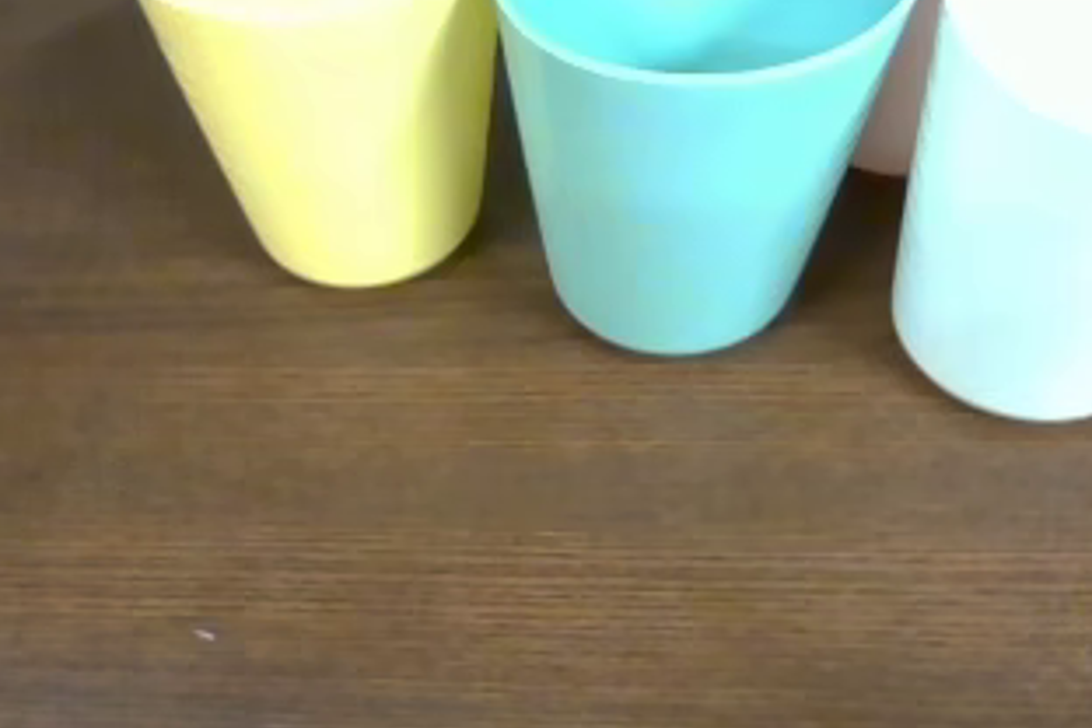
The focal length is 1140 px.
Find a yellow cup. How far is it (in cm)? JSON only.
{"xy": [372, 43], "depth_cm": 21.2}
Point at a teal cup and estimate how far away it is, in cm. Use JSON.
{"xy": [705, 5], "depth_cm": 24.5}
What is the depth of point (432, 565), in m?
0.24
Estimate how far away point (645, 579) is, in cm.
23.3
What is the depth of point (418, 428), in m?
0.26
